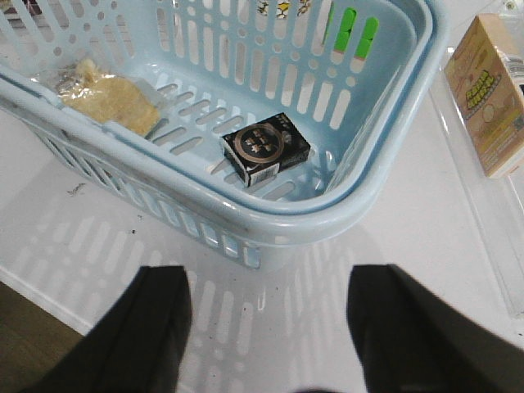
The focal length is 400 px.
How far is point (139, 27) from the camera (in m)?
0.433
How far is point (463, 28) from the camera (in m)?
0.547
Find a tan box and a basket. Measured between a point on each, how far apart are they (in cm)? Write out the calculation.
Tan box: at (485, 70), depth ≈ 42.2 cm
Basket: at (230, 67), depth ≈ 43.1 cm
Difference across the image ≈ 26.5 cm
Depth difference = 43.1 - 42.2 = 0.9 cm
Total distance = √(difference across the image² + depth difference²) = √(26.5² + 0.9²) = 26.5 cm
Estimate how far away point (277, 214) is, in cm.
19.3
